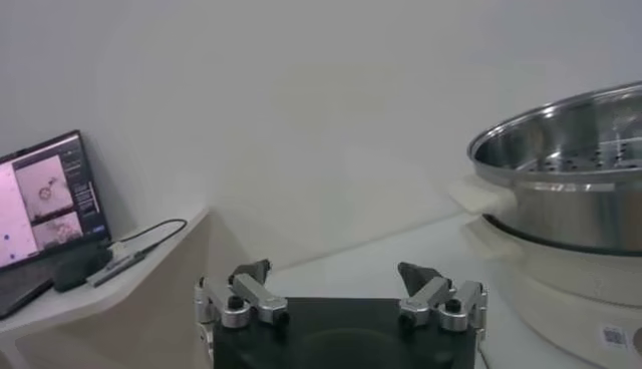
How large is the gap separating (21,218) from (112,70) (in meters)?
0.394

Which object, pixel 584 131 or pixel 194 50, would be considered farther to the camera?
pixel 194 50

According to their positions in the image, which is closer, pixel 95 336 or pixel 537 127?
pixel 537 127

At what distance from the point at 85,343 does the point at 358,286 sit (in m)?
0.781

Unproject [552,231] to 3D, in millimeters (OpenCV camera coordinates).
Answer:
(212, 42, 302)

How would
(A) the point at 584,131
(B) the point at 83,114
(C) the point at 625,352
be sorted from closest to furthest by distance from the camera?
(C) the point at 625,352
(A) the point at 584,131
(B) the point at 83,114

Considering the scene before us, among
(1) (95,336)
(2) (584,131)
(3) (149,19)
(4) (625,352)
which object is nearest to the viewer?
(4) (625,352)

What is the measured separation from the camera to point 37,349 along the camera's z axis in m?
0.878

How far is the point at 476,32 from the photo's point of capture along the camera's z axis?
625mm

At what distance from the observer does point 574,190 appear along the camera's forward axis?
10.67 inches

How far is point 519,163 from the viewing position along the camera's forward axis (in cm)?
46.0

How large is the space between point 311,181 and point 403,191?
0.201 metres

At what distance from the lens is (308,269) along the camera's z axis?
73.1 cm

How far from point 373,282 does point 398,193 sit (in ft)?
0.687

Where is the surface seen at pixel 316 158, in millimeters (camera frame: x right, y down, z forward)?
(-13, -57, 707)

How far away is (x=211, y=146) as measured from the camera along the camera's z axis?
2.341 feet

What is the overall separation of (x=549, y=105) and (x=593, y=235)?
257 millimetres

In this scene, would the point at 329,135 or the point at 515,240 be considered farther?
the point at 329,135

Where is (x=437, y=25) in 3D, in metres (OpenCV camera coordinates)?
(0.221, -0.306, 0.628)

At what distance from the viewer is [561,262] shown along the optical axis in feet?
1.019

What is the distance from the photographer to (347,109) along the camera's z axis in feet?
2.226

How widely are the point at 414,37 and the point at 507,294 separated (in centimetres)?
48.0

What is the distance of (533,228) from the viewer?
31.9 cm
